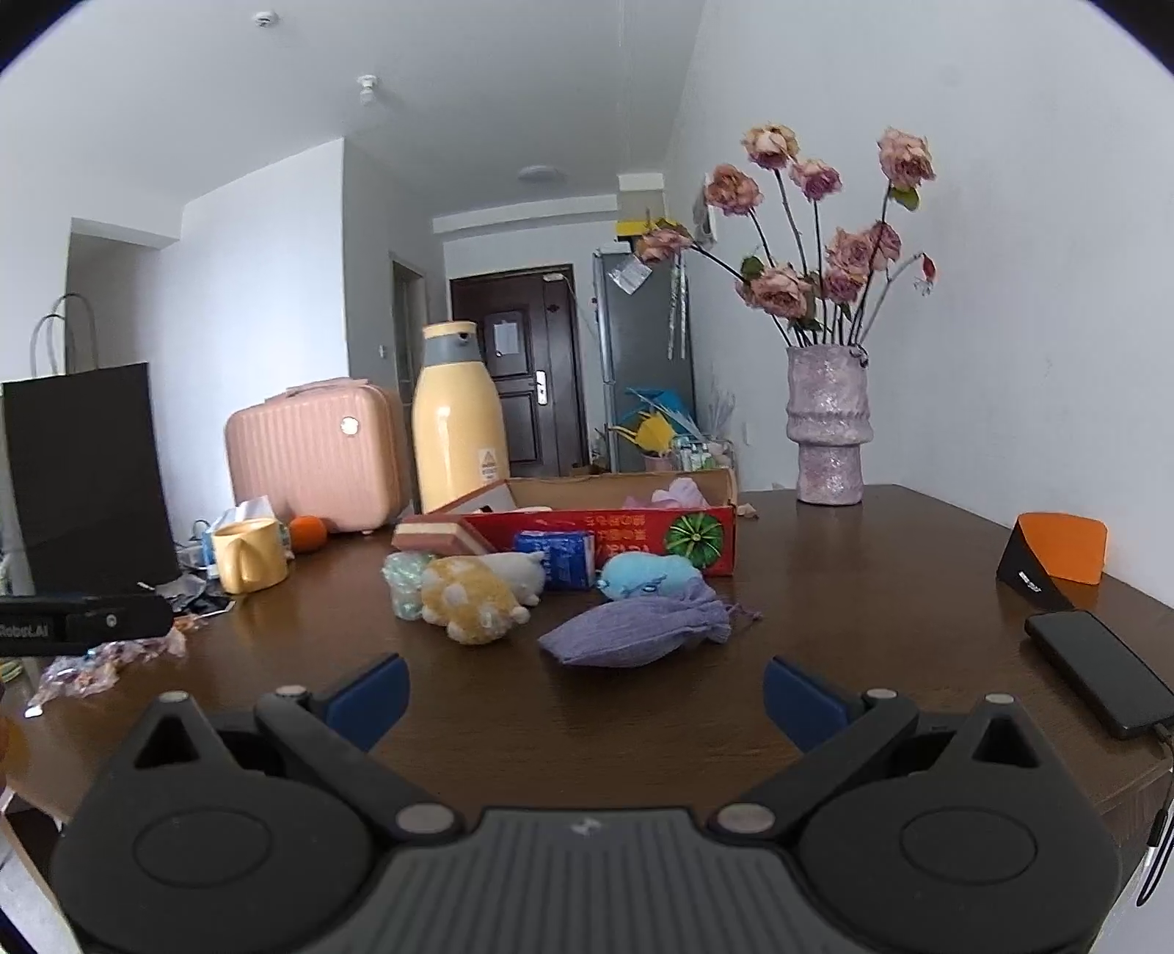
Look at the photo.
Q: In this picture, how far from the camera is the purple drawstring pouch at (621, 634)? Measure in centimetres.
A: 35.0 centimetres.
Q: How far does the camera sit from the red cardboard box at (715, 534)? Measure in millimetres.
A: 519 millimetres.
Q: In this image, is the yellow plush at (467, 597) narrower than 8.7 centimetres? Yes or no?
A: Yes.
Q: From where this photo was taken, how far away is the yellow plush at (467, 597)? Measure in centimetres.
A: 40.2 centimetres.
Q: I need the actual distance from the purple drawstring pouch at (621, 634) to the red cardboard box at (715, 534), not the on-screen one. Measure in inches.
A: 8.1 inches.
